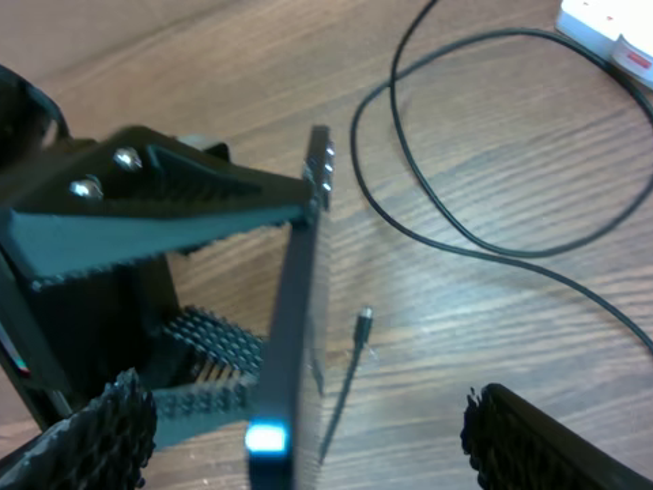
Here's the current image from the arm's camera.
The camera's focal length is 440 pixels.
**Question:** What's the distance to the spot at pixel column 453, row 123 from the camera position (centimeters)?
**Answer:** Approximately 38.1 centimeters.

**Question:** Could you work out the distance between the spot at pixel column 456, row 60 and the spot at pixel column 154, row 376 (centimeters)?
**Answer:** I get 36.1 centimeters.

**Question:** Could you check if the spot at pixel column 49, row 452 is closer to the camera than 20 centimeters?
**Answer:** yes

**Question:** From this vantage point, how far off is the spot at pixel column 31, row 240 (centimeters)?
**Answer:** I'd estimate 11.1 centimeters.

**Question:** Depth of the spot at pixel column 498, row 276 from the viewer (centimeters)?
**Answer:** Estimated at 34.1 centimeters.

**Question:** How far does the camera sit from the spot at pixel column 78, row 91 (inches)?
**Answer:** Maybe 19.5 inches.

